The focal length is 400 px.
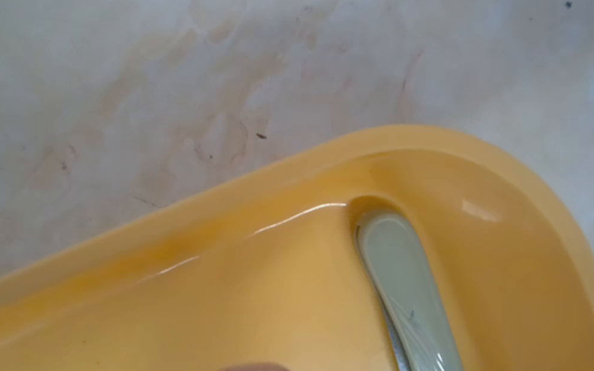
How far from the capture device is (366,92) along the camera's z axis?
153 mm

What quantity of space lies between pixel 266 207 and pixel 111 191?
0.055 m

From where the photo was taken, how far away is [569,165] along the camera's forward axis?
0.171 meters

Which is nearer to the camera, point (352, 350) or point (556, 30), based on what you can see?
point (352, 350)

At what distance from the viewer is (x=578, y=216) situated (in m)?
0.173

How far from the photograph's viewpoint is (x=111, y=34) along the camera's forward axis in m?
0.132

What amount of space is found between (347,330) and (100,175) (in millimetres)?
100

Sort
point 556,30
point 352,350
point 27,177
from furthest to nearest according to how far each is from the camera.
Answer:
point 556,30 > point 352,350 > point 27,177

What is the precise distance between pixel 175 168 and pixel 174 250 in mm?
26

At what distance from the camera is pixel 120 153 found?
0.438ft

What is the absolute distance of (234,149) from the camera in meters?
0.142

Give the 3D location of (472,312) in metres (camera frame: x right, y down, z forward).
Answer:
(0.058, 0.040, 0.149)

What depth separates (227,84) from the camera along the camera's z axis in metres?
0.141

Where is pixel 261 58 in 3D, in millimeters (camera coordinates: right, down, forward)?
(-14, -44, 144)

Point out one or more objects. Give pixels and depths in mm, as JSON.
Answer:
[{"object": "green knife", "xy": [422, 334], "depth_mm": 143}]

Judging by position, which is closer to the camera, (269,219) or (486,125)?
(269,219)

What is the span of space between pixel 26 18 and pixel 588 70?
0.698 ft

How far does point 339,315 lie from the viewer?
0.146 meters
